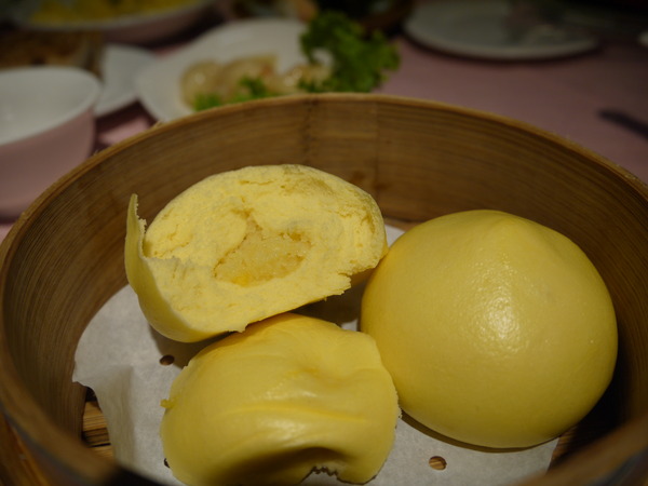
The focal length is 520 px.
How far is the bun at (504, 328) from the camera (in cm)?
14.3
